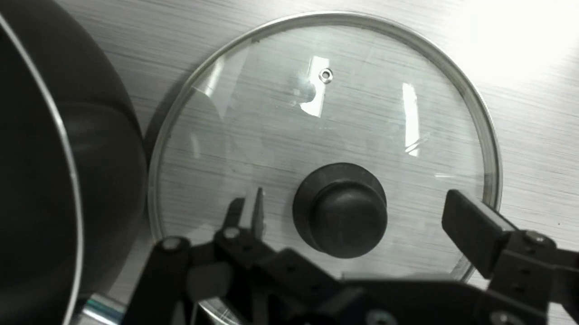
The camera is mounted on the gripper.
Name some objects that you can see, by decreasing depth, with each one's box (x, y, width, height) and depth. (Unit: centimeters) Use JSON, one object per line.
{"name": "glass pot lid", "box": [149, 12, 353, 268], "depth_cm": 23.5}
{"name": "black cooking pot", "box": [0, 0, 146, 324], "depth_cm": 14.9}

